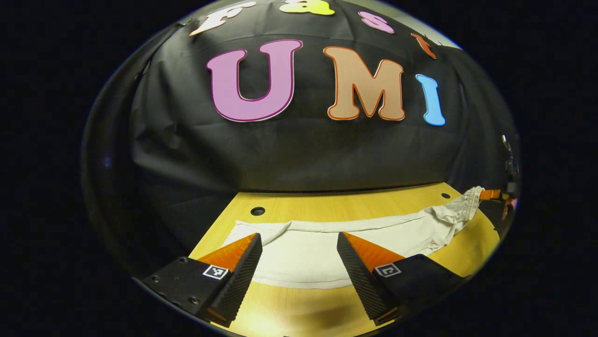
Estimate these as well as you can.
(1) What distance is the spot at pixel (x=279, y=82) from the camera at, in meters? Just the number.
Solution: 0.372
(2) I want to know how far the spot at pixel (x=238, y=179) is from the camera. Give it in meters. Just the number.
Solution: 0.571
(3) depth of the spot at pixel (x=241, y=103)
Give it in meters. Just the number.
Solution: 0.405
